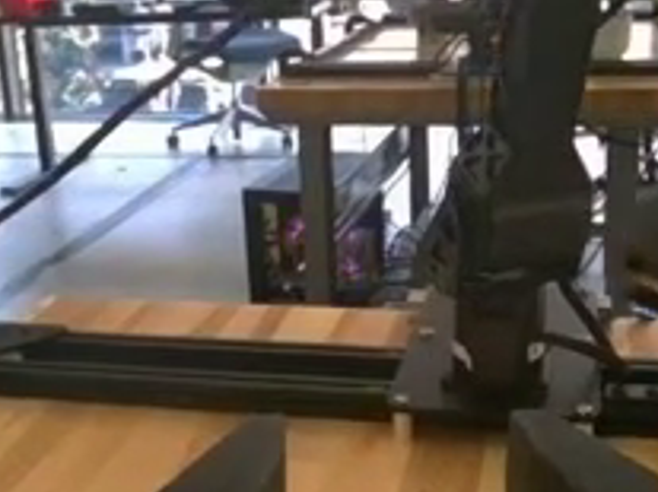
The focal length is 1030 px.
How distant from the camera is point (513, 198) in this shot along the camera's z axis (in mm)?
566

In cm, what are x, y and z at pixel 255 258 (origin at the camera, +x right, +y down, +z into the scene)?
(-18.1, 3.1, 252.7)

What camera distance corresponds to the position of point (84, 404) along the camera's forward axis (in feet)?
2.27

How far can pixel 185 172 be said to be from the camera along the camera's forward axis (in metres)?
4.69

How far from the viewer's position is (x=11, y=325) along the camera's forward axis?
2.577ft

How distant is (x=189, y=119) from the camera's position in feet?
15.74

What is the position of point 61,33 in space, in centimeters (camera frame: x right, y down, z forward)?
(-126.1, -100.4, 483.4)

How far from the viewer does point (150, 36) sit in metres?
4.77

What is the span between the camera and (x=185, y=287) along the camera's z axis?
3308 millimetres

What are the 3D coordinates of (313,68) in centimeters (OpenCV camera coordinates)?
(-3.5, -37.1, 215.5)

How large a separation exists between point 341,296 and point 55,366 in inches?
57.47

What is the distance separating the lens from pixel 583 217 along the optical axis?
0.58 m

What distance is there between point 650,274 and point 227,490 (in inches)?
6.84

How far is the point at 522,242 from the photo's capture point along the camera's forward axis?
0.58 meters
